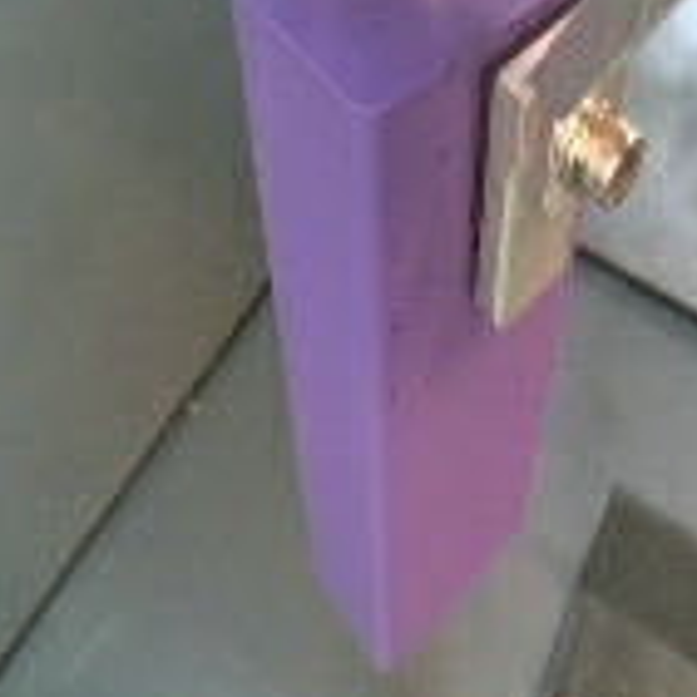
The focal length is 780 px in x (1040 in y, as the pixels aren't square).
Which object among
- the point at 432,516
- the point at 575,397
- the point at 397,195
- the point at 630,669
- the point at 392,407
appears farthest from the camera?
the point at 575,397

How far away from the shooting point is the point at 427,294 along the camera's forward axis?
0.148 m

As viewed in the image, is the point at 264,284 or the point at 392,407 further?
the point at 264,284

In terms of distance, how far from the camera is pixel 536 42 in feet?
0.417

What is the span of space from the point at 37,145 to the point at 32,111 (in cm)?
1.2

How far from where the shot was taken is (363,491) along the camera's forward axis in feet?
0.605

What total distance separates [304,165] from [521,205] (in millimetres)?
38

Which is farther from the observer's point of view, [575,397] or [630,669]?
[575,397]

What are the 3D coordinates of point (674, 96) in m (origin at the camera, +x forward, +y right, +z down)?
(0.420, 0.182, -0.106)

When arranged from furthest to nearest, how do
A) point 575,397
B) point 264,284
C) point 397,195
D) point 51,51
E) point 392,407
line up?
point 264,284
point 575,397
point 51,51
point 392,407
point 397,195

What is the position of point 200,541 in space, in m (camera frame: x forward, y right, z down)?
(0.377, -0.070, 0.070)

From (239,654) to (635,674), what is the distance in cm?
17.8

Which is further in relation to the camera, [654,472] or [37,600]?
[654,472]

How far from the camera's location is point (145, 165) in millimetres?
395

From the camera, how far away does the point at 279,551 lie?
374 mm

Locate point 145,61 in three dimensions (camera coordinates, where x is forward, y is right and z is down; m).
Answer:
(0.397, -0.100, -0.107)

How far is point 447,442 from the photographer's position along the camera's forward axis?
0.187m

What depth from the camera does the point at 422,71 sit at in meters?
0.119

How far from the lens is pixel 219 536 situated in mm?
377

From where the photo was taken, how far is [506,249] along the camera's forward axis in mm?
139

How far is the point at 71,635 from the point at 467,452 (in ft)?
0.771

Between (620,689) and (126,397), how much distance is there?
253 millimetres

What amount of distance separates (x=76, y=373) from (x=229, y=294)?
0.290ft
